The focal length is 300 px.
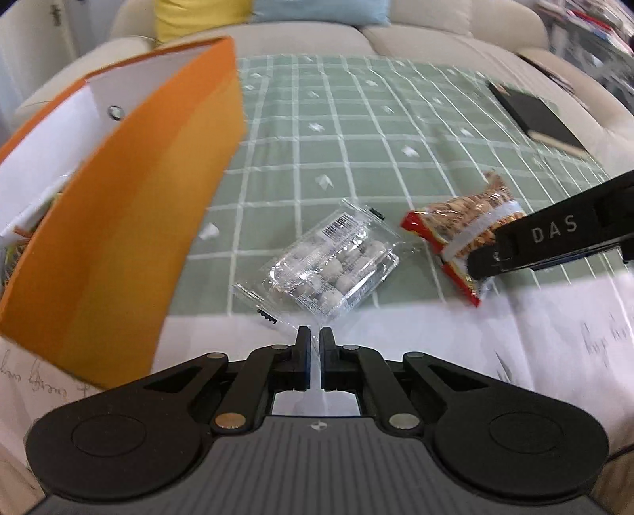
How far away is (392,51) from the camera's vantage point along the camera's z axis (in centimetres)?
52.4

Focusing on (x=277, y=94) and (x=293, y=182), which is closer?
(x=293, y=182)

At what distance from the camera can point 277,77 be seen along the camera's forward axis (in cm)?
40.8

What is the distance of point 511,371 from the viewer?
15.8 centimetres

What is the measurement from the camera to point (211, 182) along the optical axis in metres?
0.231

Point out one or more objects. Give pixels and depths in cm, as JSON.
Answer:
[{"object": "sofa", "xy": [436, 31], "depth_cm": 66.2}, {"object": "bag", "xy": [468, 226], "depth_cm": 17.3}, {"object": "tall orange box", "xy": [131, 190], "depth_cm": 12.7}]

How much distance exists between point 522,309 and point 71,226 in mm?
275

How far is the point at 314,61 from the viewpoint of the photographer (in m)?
0.461

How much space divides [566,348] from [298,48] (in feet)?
2.199

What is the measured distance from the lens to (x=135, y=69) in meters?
0.225

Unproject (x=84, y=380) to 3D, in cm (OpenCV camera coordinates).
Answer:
(-10.9, 5.4, 9.7)

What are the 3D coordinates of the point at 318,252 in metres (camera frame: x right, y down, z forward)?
(0.000, -0.008, 0.182)

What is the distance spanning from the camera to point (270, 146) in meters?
0.286

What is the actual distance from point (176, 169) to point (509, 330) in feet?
0.827

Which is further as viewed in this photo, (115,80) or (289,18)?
(289,18)

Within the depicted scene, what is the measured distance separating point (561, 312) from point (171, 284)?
11.84 inches

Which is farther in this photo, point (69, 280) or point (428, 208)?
point (428, 208)

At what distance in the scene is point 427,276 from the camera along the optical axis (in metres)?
0.200
